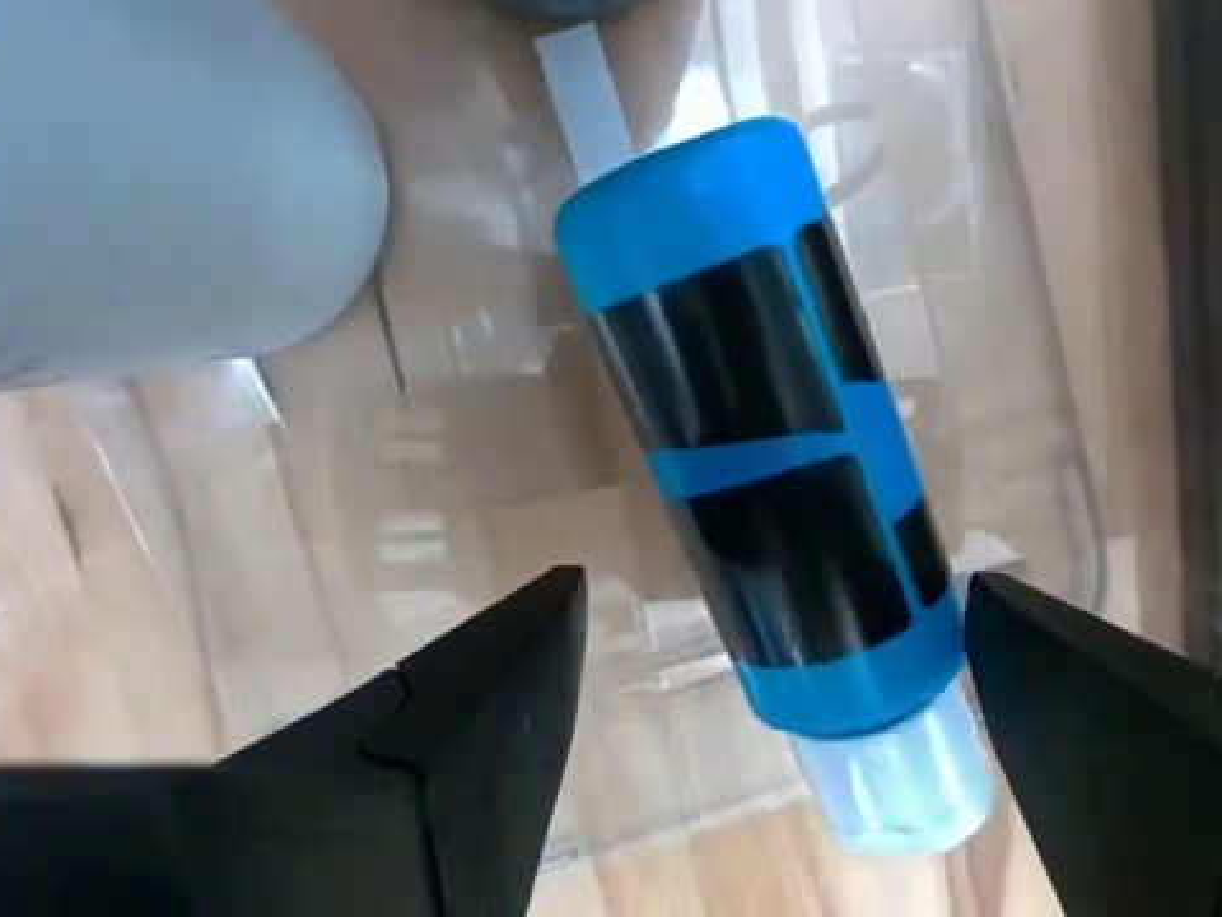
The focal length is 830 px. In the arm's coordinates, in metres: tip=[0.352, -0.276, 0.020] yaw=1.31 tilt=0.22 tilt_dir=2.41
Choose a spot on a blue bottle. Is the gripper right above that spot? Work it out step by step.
Blue bottle: pixel (696, 233)
Spot straight below the gripper: (779, 602)
Error right in the image ≈ -0.013 m
Error up in the image ≈ 0.045 m
Image right, in the arm's axes = (cos(yaw), sin(yaw)) = (cos(1.31), sin(1.31)) = (0.258, 0.966)
Image up, in the arm's axes = (-sin(yaw), cos(yaw)) = (-0.966, 0.258)
Move = error right · image right + error up · image up = -0.013 · (0.258, 0.966) + 0.045 · (-0.966, 0.258) = (-0.047, -0.001) m
New position = tip + move = (0.352, -0.276) + (-0.047, -0.001) = (0.305, -0.277) m
Length of the move = √((-0.047)² + (-0.001)²) = 0.047 m
Lined up (within 0.02 m)? 0.047 ≥ 0.02, so no
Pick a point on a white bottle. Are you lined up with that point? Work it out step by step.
White bottle: pixel (136, 192)
Spot straight below the gripper: (779, 602)
Error right in the image ≈ -0.061 m
Error up in the image ≈ 0.047 m
Image right, in the arm's axes = (cos(yaw), sin(yaw)) = (cos(1.31), sin(1.31)) = (0.258, 0.966)
Image up, in the arm's axes = (-sin(yaw), cos(yaw)) = (-0.966, 0.258)
Move = error right · image right + error up · image up = -0.061 · (0.258, 0.966) + 0.047 · (-0.966, 0.258) = (-0.061, -0.047) m
New position = tip + move = (0.352, -0.276) + (-0.061, -0.047) = (0.291, -0.323) m
Length of the move = √((-0.061)² + (-0.047)²) = 0.077 m
Lined up (within 0.02 m)? 0.077 ≥ 0.02, so no
